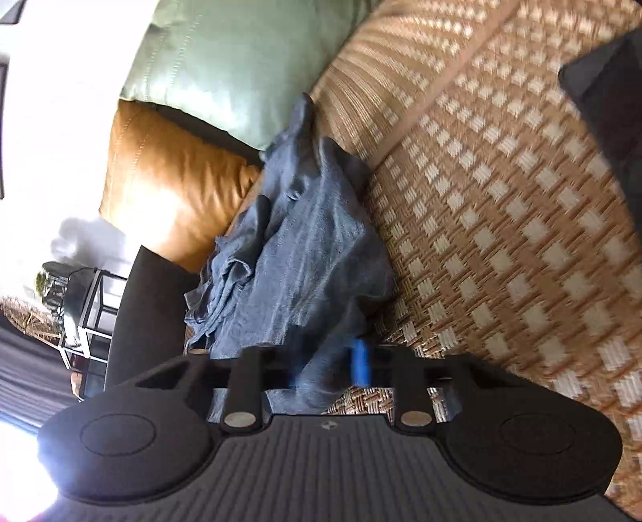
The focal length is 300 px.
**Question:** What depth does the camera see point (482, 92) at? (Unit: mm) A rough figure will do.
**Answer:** Roughly 144mm

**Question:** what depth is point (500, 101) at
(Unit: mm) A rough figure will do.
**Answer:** Roughly 131mm

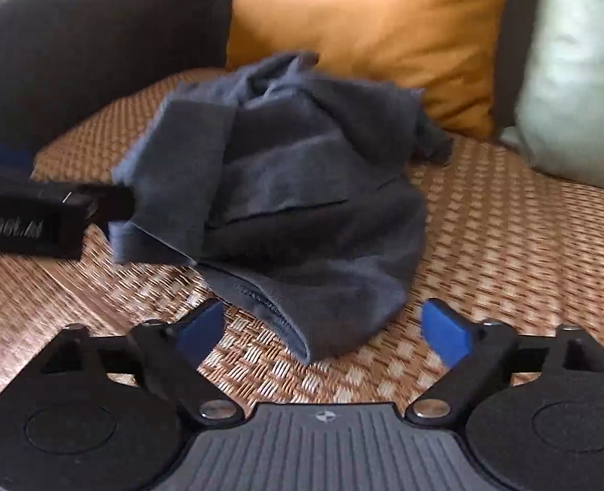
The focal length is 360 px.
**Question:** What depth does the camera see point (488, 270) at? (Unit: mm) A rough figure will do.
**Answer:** Roughly 221mm

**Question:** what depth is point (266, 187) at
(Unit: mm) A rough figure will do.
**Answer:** Roughly 215mm

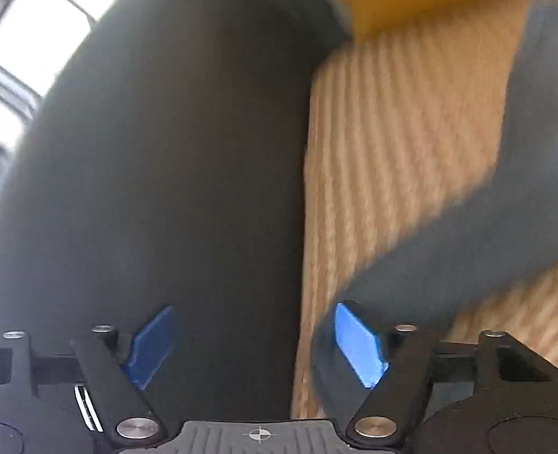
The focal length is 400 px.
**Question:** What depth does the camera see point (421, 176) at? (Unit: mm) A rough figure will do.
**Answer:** Roughly 319mm

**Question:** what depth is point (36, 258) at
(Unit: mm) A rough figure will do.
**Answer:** Roughly 210mm

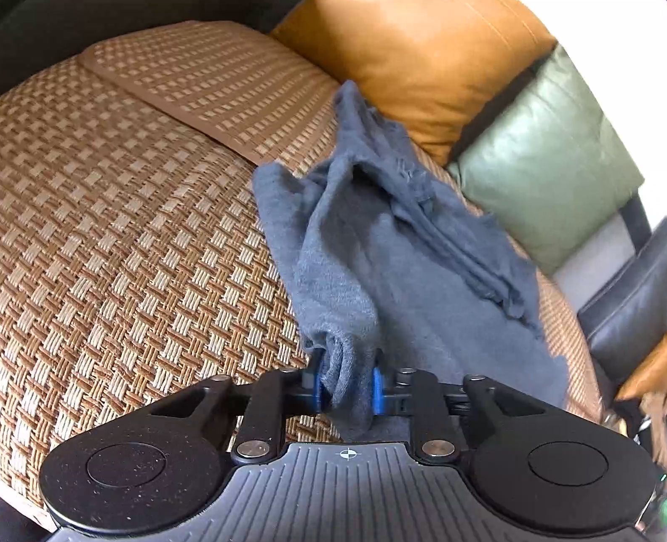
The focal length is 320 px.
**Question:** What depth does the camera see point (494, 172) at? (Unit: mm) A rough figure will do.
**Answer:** Roughly 544mm

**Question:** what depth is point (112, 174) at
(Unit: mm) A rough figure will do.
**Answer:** Roughly 156mm

